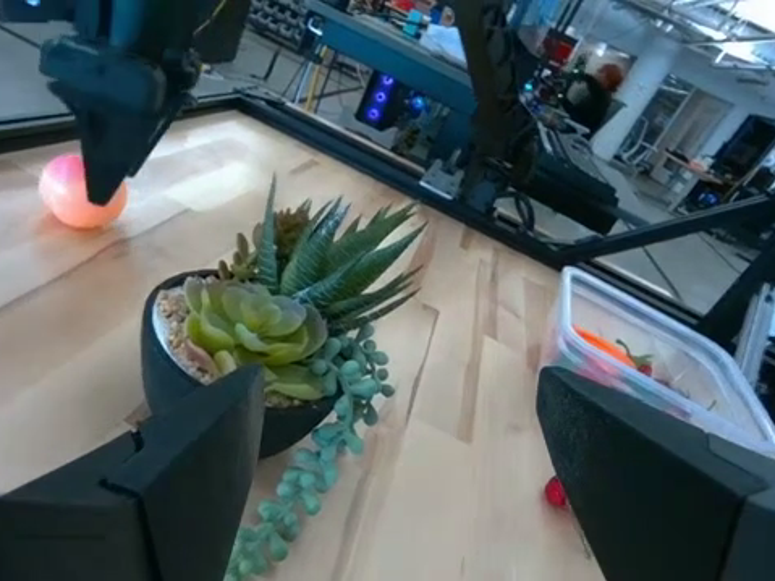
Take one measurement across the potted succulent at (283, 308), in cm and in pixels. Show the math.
Real size ≈ 8.8 cm
Edge pixels: (219, 266), (366, 363)
Size in pixels = sqrt((366 - 219)^2 + (363 - 266)^2) = 176 px
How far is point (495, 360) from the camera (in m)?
0.429
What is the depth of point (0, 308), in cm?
27.3
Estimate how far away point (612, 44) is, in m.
3.782
